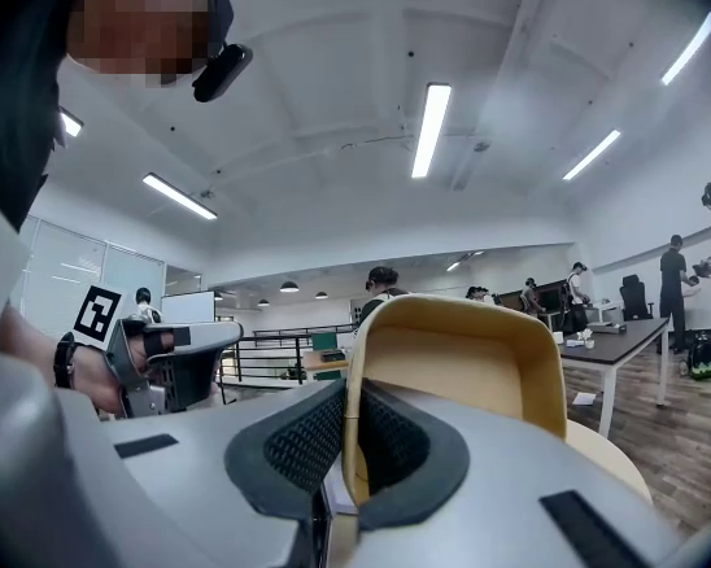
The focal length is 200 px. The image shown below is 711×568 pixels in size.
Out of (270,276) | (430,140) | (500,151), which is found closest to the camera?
(430,140)

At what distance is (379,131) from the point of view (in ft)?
7.915

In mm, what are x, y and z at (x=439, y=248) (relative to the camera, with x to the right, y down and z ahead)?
(1477, -633, 3295)

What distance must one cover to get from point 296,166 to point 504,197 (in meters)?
4.077

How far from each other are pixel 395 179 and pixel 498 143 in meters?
1.873

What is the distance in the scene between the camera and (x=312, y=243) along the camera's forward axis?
3590mm

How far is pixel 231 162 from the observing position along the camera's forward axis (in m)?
2.596

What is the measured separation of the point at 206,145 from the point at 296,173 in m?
1.515

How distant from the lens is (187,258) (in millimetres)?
3317

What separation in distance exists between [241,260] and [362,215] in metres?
2.610

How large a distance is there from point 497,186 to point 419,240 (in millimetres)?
2218

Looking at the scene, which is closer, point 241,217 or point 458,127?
point 458,127

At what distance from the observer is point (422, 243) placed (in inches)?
131.85

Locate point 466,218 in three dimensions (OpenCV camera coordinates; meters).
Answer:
(2.093, -1.243, 3.339)

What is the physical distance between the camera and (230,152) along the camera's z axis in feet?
7.857

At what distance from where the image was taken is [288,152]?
266.7cm

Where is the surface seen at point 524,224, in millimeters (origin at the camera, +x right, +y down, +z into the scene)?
(3422, -1205, 3174)

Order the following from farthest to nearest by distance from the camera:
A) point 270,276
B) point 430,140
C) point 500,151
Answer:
point 270,276 > point 500,151 > point 430,140

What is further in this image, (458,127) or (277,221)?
(277,221)

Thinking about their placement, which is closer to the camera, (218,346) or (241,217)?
(218,346)

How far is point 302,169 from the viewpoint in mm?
3026

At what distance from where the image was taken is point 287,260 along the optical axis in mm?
3599

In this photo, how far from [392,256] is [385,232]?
1.498 feet
